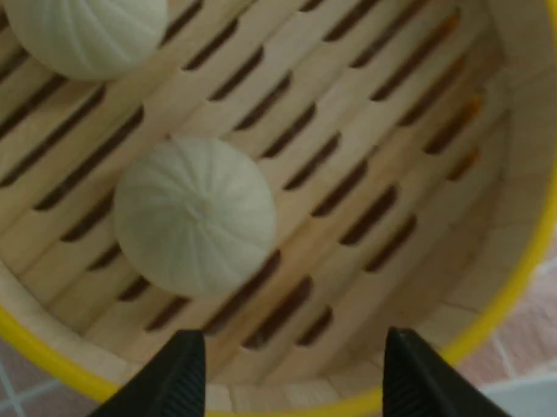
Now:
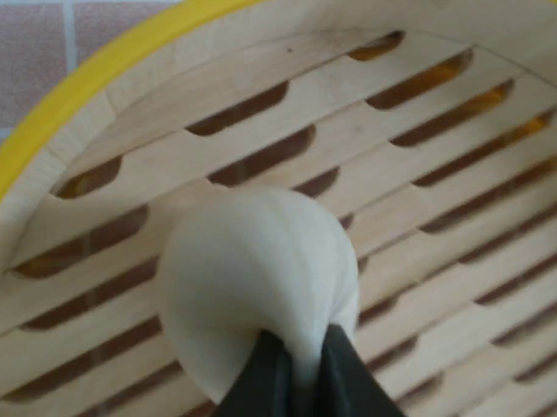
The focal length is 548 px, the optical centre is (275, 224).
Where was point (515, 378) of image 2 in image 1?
[352, 65]
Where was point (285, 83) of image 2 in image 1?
out of view
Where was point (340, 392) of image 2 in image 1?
on the gripper
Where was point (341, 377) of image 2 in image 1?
on the gripper
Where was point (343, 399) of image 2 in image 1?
on the gripper
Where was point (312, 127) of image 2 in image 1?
out of view
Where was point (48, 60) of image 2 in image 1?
out of view
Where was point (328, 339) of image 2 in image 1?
on the gripper
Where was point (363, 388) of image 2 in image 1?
on the gripper
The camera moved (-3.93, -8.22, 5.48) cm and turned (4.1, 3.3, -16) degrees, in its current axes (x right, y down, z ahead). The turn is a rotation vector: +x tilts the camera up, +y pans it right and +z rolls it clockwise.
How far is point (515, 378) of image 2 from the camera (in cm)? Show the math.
Match in image 1: (352, 65)
Lens distortion: small
Without the rotation = (352, 65) rotated by (-4.1, -3.3, 16) degrees = (354, 130)
Disparity in y = 130 − 378 = -248 px
Pixels from centre = 130 − 224 = -94 px
Depth = (focal length × move down − pixels from centre × move ahead) ÷ disparity = (548 × (-8.22) − (-94) × 5.48) ÷ (-248) = (-4504.56 − (-515.12)) ÷ (-248) = -3989.44 ÷ (-248) = 16.1 cm
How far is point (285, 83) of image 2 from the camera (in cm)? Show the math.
Match in image 1: out of view, so can't triangulate
Estimated depth ≈ 14.6 cm
